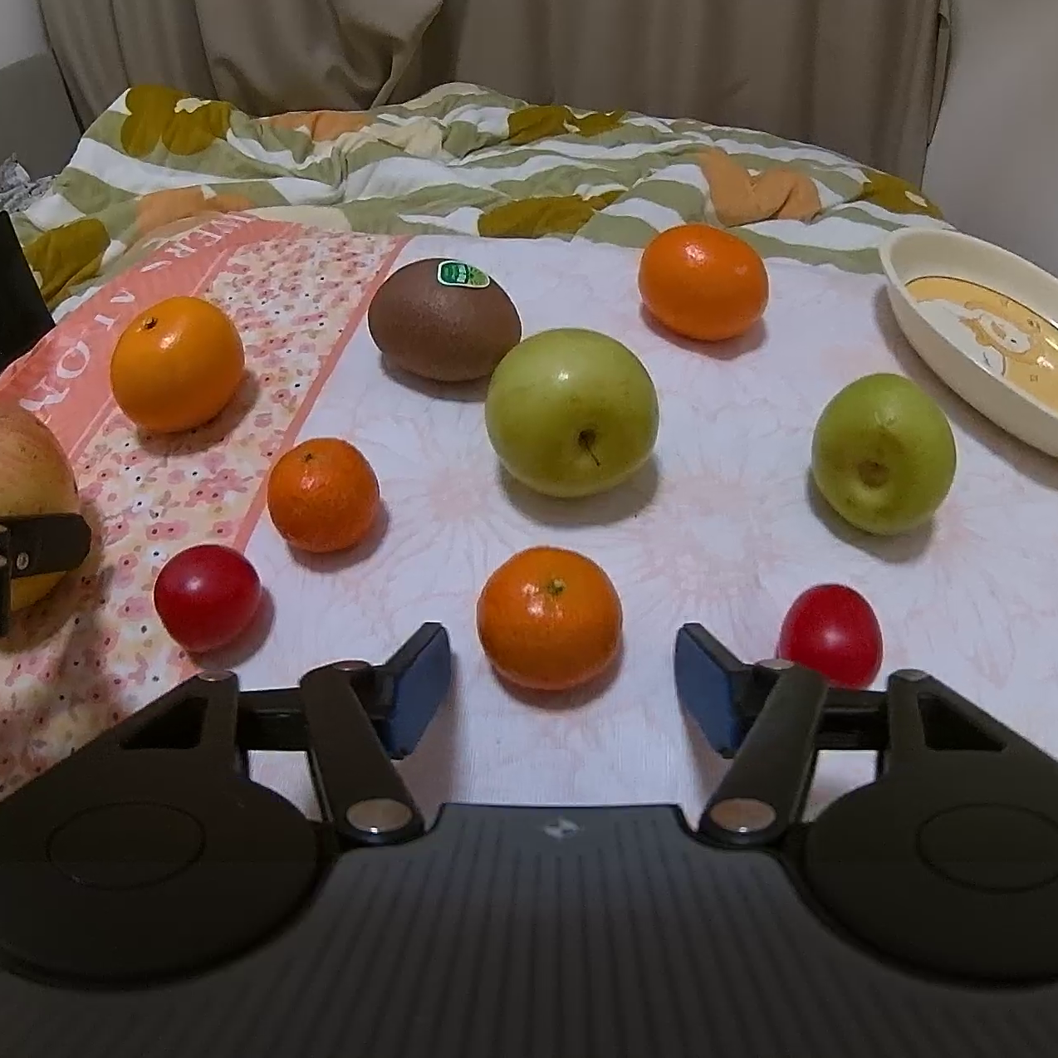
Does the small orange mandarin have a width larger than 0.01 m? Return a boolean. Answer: True
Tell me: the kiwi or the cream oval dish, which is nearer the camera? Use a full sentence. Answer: Weighing the kiwi against the cream oval dish for camera distance, the nearer is the kiwi.
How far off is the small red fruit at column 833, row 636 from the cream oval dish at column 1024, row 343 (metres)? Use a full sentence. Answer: The cream oval dish and the small red fruit are 0.278 m apart.
